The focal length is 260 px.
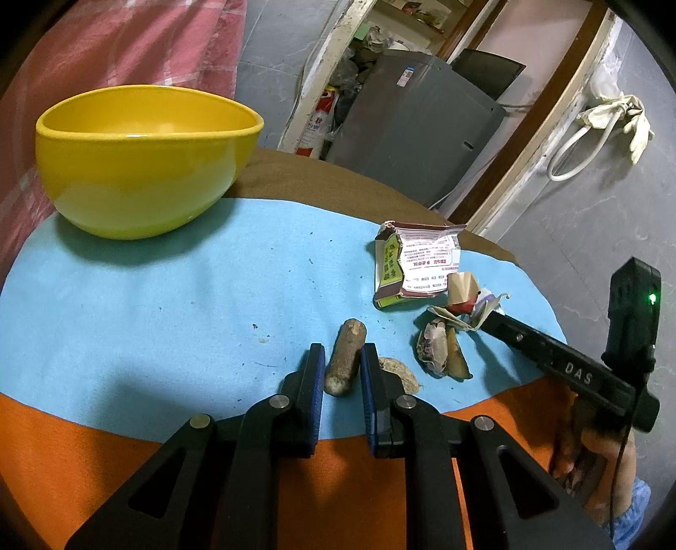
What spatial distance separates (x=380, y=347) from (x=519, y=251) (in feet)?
3.026

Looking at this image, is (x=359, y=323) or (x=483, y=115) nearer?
(x=359, y=323)

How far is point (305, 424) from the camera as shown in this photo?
6.9cm

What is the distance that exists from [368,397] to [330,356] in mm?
40

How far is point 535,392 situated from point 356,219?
0.216m

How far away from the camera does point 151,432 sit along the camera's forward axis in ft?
0.202

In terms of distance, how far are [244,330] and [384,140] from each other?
102.6cm

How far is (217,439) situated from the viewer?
60mm

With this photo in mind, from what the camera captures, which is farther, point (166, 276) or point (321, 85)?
point (321, 85)

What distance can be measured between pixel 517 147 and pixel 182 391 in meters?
1.040

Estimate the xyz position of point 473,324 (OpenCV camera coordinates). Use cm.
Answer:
(9.2, 2.6, 16.0)

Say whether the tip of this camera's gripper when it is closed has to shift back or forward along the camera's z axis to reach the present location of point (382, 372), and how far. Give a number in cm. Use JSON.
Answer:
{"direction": "back", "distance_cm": 3.2}

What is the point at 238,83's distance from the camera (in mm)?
395

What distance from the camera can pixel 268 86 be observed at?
41.9 centimetres

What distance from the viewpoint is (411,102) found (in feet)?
2.553

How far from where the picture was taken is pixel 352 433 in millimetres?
98

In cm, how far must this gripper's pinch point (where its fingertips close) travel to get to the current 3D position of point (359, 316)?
2.6

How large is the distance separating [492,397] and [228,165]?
21.3 centimetres

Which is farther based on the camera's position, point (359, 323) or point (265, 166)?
point (265, 166)

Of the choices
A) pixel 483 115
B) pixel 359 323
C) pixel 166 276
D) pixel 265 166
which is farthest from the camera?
pixel 483 115

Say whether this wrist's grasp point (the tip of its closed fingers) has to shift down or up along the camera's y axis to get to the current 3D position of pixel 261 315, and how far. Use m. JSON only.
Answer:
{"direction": "up", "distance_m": 0.021}

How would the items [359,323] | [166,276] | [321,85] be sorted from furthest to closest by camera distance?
1. [321,85]
2. [359,323]
3. [166,276]

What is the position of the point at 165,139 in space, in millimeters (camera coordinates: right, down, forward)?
(-58, -49, 62)

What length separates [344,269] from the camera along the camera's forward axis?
16.1cm

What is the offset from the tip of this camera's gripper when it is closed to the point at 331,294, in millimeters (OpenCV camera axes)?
(-4, -30, 15)

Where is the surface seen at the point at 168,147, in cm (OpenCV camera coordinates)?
(-5.9, -4.8, 6.5)

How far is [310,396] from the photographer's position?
80mm
